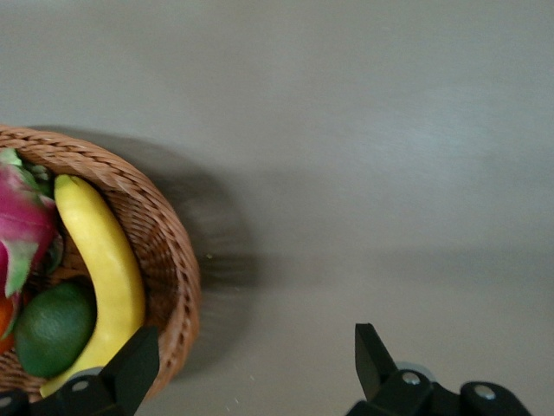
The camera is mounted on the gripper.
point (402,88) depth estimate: 29.3 cm
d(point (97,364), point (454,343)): 32.7 cm
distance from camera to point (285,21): 29.6 cm
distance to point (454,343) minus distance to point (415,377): 21.3 cm
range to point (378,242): 31.2 cm
